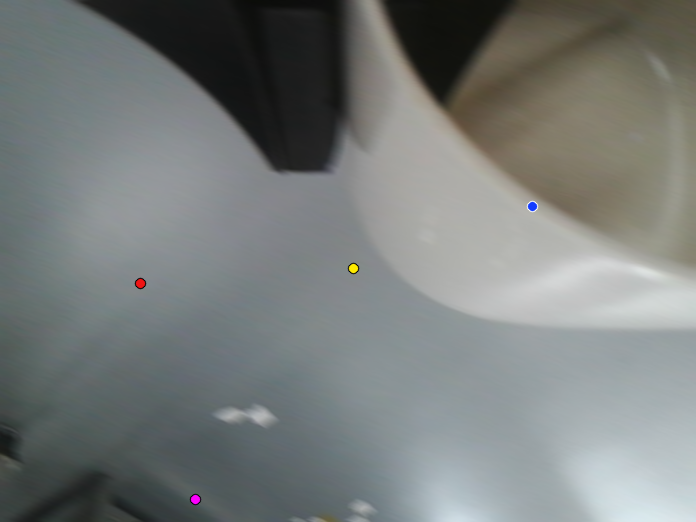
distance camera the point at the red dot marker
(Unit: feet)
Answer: 4 ft
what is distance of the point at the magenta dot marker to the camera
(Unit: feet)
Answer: 5 ft
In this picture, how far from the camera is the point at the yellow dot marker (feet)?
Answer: 4 ft
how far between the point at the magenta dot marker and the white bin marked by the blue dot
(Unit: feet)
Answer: 6 ft
